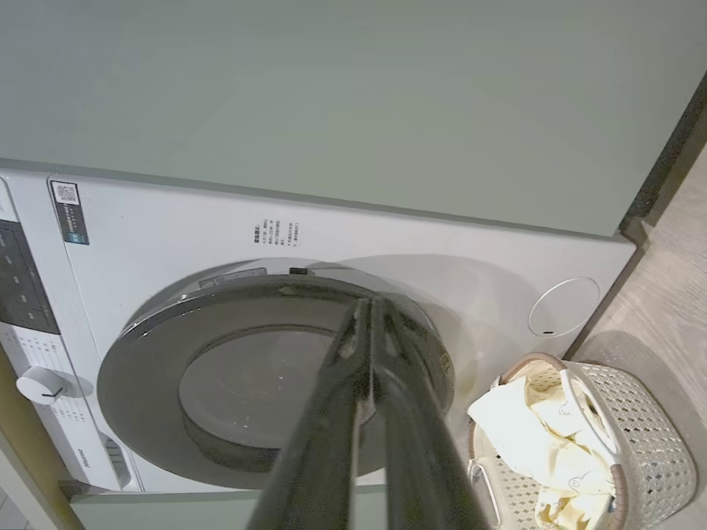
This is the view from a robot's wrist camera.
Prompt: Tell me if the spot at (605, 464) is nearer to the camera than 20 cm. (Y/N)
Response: N

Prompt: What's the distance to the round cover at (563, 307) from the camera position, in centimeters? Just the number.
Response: 51.7

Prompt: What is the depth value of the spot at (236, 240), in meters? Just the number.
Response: 0.398

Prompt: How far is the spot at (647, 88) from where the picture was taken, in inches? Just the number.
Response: 14.0

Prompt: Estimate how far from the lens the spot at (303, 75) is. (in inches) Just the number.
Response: 12.5

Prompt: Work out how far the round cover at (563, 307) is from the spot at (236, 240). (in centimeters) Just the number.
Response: 46.3

